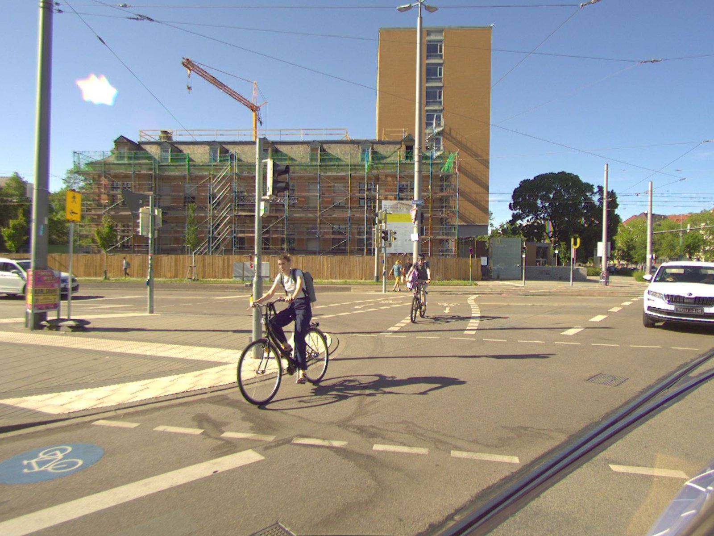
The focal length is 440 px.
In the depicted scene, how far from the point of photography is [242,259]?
1524 inches

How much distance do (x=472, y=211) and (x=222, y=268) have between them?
44.9 m

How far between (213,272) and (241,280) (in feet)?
19.6

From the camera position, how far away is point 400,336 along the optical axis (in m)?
9.57

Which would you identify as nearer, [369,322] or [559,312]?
[369,322]

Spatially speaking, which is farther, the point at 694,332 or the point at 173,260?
the point at 173,260

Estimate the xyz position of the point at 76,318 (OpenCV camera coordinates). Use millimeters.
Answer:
(-7251, 1263, 11278)

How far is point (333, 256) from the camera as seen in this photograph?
38555 mm

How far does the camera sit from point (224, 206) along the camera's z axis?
4494 cm

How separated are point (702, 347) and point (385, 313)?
299 inches

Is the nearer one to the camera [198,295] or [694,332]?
[694,332]

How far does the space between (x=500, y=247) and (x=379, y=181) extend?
47.4 ft

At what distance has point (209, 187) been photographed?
4509 centimetres

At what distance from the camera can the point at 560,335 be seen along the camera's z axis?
9721 millimetres

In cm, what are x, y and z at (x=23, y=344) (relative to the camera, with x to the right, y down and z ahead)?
(-583, 128, 760)

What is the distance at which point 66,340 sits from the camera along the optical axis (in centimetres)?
805

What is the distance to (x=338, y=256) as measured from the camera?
38579mm

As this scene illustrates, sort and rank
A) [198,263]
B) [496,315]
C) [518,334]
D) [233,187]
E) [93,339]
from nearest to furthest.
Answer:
[93,339] → [518,334] → [496,315] → [198,263] → [233,187]

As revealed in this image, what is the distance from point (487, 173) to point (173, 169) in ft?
155

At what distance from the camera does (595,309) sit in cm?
1434

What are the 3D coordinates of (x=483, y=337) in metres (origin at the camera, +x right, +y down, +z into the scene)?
(2.68, 1.42, 9.49)

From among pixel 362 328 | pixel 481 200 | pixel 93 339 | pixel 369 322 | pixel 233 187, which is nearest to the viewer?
pixel 93 339

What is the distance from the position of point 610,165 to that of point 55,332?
141 feet
